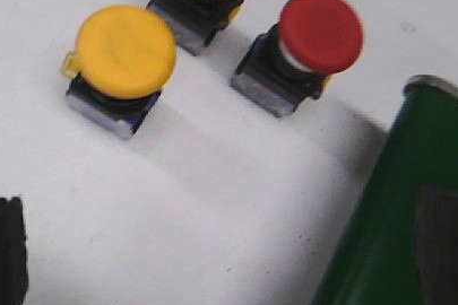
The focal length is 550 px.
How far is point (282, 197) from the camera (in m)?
0.28
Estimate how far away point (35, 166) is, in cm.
25.7
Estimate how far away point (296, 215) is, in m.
0.28
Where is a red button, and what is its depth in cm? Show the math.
Pixel: (321, 27)
Endpoints: (290, 0), (353, 63)
Span in pixels = √((353 − 290)² + (63 − 0)²) = 89 px
Real span ≈ 3.8 cm
Depth = focal length × real span / span in pixels = 550 × 3.8 / 89 = 23.5 cm
